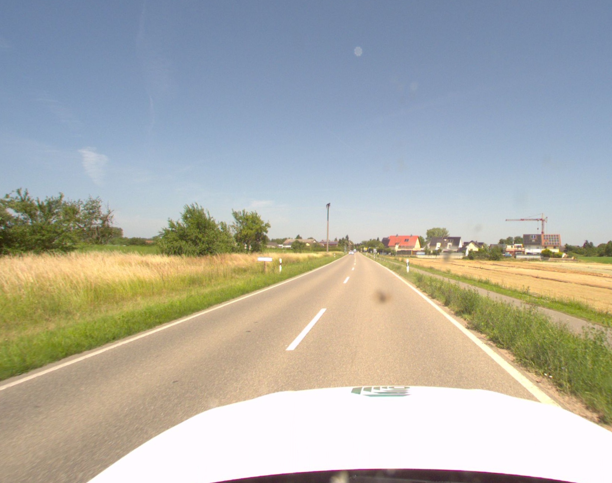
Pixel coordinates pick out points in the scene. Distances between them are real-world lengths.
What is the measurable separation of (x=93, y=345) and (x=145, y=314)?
2.20 m

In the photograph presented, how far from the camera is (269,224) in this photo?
140ft

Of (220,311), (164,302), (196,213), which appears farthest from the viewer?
(196,213)

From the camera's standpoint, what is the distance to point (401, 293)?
12509 millimetres

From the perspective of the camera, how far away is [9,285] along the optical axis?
11.1 meters

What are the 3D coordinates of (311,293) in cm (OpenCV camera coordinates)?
(31, 187, 1322)

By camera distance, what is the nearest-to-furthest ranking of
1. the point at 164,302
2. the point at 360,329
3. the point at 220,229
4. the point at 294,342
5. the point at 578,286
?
1. the point at 294,342
2. the point at 360,329
3. the point at 164,302
4. the point at 578,286
5. the point at 220,229

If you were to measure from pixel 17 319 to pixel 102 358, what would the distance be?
5.37m

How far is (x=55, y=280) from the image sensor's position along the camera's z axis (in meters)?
11.4

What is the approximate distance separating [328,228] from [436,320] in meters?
73.2

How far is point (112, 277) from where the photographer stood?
13.7 metres

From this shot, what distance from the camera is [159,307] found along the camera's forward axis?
32.8ft

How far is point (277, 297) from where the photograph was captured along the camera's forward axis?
40.9 ft

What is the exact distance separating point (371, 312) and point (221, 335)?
3.57 meters

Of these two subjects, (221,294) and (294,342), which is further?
(221,294)

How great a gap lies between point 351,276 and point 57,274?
13.4 meters

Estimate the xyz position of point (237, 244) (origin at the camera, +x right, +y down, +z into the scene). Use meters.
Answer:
(-7.25, 0.38, 42.88)

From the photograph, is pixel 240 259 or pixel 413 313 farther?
pixel 240 259

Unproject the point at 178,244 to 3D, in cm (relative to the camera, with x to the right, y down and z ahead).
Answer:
(-1046, 24, 3357)

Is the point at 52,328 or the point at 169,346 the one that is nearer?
the point at 169,346

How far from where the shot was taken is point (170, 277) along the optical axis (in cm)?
1654

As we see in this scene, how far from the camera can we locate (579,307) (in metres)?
11.8

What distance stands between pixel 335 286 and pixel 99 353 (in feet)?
33.6
